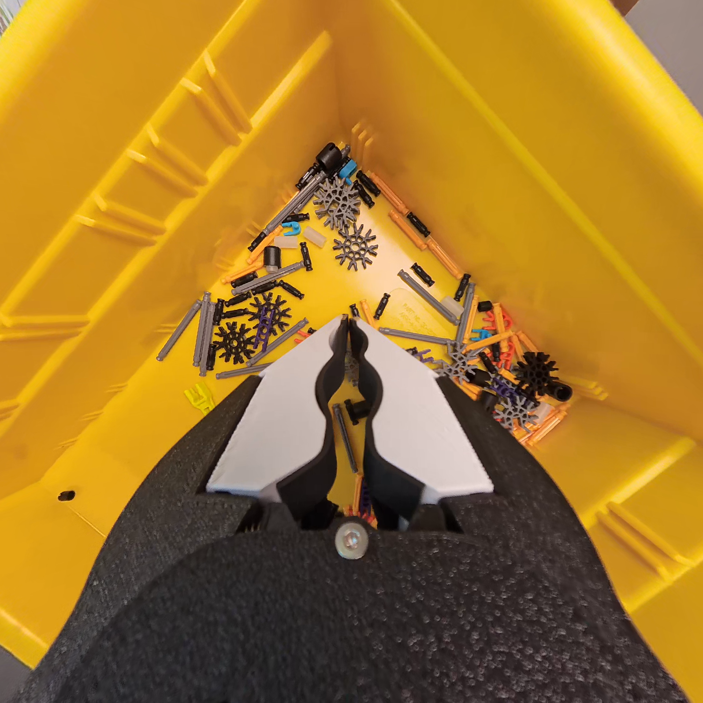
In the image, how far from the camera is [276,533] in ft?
0.17

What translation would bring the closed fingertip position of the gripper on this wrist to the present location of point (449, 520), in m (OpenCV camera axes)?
(0.020, 0.048, -0.093)

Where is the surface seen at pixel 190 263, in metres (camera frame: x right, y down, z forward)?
(-0.070, -0.038, 0.128)

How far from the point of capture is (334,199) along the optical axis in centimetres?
14.1

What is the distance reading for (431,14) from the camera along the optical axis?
0.219 ft

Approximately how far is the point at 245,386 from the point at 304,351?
25 millimetres

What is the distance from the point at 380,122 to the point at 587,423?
0.538 ft

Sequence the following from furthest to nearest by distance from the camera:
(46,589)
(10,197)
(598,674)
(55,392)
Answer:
(46,589)
(55,392)
(10,197)
(598,674)

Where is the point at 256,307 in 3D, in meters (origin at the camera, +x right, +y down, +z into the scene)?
(-0.050, -0.023, 0.154)

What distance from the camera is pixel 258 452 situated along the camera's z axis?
2.83 inches

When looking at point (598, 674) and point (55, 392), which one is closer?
point (598, 674)

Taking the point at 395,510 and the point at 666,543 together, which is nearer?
the point at 395,510

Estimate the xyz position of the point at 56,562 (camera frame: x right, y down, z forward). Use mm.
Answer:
(-158, 113, 158)

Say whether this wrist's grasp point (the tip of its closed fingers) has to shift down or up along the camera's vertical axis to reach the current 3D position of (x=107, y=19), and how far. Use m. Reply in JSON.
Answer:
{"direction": "up", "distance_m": 0.049}

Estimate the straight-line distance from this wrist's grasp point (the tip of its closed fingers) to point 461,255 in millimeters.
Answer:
62

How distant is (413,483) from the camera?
0.215 ft

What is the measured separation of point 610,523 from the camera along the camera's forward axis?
111 millimetres

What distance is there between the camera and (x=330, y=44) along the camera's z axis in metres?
0.10

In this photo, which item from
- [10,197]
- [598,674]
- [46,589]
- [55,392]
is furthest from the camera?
[46,589]

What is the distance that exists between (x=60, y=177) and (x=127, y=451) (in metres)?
0.15

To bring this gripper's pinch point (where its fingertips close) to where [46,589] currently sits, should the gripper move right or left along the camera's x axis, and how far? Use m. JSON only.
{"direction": "left", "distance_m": 0.155}

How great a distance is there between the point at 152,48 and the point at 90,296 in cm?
7.8

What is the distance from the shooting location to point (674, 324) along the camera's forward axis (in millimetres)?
80

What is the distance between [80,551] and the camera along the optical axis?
168mm

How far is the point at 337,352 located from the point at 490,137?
7.9cm

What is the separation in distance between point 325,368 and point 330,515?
11.4 cm

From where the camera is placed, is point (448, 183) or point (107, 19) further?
point (448, 183)
